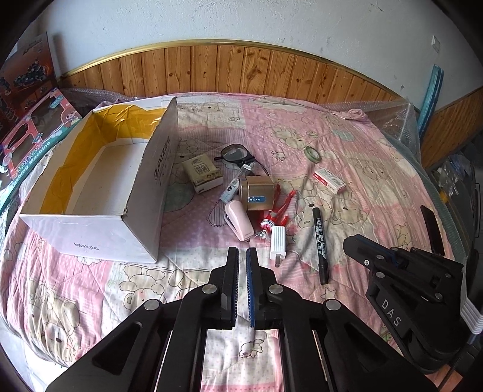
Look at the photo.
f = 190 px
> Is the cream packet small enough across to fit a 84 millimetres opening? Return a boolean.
True
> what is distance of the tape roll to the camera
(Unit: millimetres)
Approx. 440 millimetres.
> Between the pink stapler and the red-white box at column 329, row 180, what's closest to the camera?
The pink stapler.
